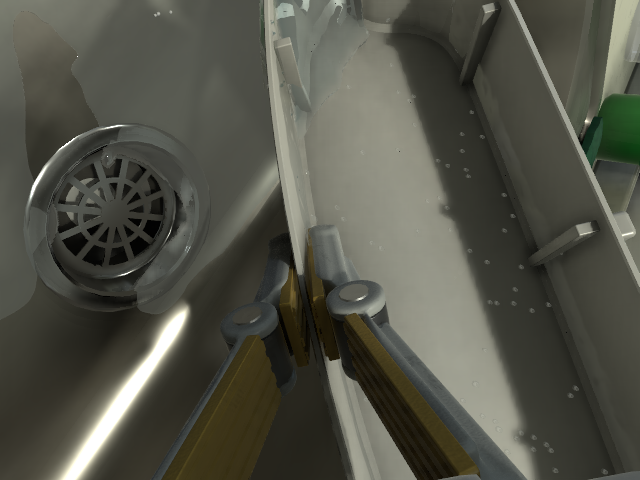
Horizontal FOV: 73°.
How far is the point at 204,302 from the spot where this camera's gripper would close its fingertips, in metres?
0.159

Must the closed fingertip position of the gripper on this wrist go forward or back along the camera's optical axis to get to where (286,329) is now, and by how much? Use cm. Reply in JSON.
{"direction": "back", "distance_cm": 4.0}

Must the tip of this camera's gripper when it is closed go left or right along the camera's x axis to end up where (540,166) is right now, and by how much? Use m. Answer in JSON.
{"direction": "right", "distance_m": 0.091}

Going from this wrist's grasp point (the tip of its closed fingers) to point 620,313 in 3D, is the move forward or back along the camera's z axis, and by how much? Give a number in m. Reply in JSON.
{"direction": "back", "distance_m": 0.028}

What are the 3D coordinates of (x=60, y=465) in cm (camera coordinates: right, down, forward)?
(-15.6, 13.6, 26.2)

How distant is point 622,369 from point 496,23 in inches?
5.52

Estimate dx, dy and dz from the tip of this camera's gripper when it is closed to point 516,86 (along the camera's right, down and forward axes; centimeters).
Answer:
(8.3, -7.4, 0.3)

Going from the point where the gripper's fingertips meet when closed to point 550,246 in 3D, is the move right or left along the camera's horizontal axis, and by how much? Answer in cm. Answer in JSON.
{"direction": "right", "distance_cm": 9.2}

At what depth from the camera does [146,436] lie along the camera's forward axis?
0.276 metres

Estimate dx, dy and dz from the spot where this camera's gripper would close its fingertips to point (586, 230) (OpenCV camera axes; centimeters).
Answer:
(9.2, -1.6, -2.8)

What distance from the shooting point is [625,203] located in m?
0.428

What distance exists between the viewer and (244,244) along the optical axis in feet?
1.060

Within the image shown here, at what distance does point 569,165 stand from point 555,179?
0.037 feet

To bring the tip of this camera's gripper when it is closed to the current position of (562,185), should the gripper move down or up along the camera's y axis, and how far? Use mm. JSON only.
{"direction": "up", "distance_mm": 32}

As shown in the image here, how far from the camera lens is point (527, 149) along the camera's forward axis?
17.8 centimetres

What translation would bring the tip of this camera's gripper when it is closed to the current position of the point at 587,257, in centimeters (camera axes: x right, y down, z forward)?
(9.9, -0.6, -1.7)

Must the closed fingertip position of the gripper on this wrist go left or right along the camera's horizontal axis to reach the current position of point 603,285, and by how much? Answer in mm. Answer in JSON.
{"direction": "right", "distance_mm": 101}

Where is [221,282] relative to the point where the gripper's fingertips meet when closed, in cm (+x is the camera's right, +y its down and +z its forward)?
(-6.6, 1.8, 14.1)

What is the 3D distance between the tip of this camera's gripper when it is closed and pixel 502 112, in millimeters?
111
